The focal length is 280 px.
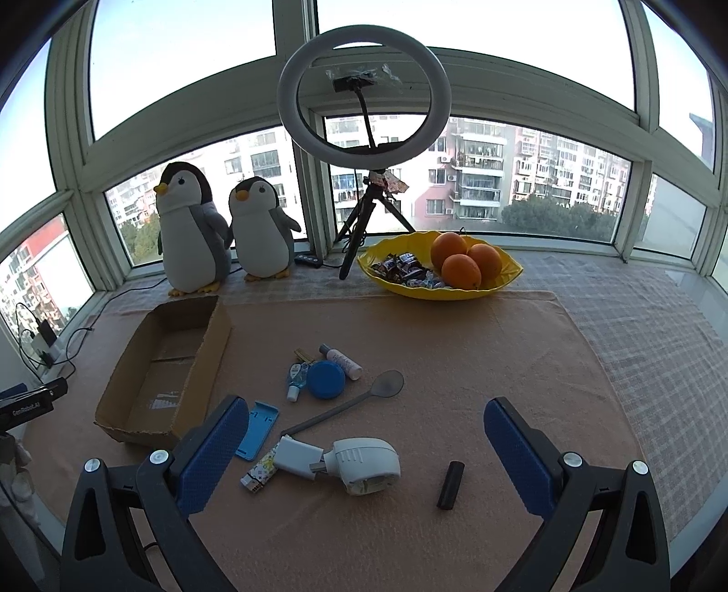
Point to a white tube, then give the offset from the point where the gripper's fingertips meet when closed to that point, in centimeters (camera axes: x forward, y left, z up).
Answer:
(341, 361), offset (23.2, 3.1, -2.4)

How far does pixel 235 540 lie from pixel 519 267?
58.6cm

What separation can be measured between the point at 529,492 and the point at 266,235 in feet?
1.81

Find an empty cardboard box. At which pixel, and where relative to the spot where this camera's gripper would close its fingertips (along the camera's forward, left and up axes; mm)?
[136,410], offset (183, 360, -112)

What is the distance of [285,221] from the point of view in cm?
52.2

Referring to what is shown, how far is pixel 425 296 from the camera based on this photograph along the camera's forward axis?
433 millimetres

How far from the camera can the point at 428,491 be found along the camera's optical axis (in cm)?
24.0

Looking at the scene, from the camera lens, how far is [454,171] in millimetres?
545

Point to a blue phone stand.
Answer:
(256, 431)

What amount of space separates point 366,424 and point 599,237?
859mm

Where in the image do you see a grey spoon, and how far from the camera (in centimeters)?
(350,402), 32.7 centimeters

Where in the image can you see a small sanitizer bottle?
[295, 380]

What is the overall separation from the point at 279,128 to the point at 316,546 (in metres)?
0.69

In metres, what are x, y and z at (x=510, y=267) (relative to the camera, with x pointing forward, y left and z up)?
(0.476, -0.274, 0.091)

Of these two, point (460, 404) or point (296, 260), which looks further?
point (296, 260)

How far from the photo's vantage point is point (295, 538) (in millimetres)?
206

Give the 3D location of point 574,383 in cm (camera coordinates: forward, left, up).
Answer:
(31.1, -29.9, -9.7)

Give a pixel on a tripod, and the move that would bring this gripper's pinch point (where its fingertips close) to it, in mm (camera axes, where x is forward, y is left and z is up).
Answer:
[368,203], offset (359, -5, 241)

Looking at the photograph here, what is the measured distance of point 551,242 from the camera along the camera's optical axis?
0.61m

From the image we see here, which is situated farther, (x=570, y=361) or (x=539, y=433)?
(x=570, y=361)

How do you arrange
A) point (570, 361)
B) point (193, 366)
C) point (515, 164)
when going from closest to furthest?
point (193, 366) → point (570, 361) → point (515, 164)

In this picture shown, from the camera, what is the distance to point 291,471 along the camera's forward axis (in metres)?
0.24

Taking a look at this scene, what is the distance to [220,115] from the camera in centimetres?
39.1
